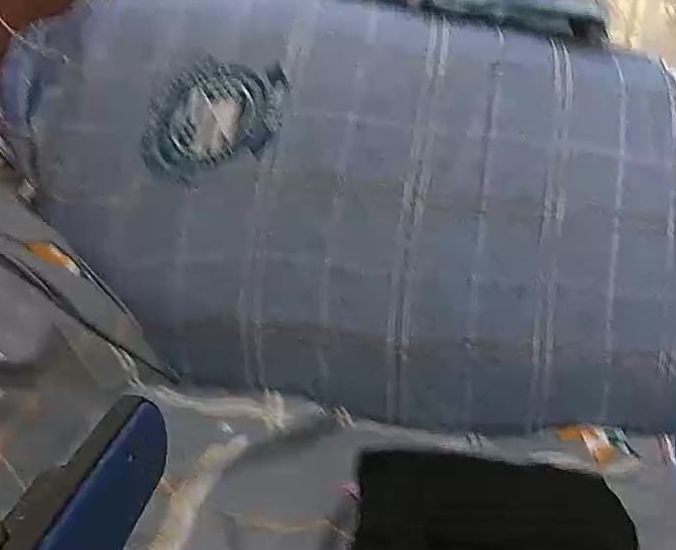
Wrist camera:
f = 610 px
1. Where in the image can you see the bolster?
x=212, y=122
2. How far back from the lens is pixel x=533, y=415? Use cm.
63.8 cm
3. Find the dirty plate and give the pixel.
No dirty plate in view, so I can't say.
